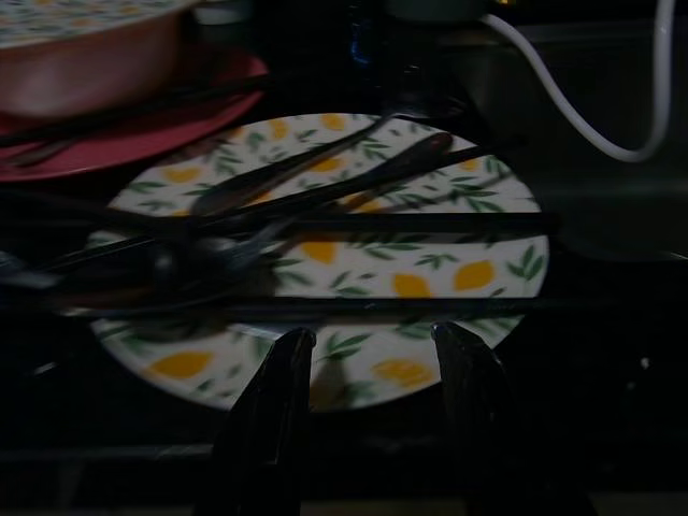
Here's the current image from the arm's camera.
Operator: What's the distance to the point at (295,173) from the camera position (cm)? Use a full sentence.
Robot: Along the camera's viewing axis, the point at (295,173) is 22.6 cm out.
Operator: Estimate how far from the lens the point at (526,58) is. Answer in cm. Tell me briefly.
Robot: The point at (526,58) sits 47.4 cm from the camera.
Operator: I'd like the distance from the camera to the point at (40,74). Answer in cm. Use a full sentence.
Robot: The camera sees the point at (40,74) at a depth of 23.8 cm.
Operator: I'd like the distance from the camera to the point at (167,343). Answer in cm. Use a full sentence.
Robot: The image puts the point at (167,343) at a depth of 15.0 cm.
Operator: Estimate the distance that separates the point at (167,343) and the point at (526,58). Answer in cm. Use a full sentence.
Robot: The direct distance between the point at (167,343) and the point at (526,58) works out to 48.1 cm.
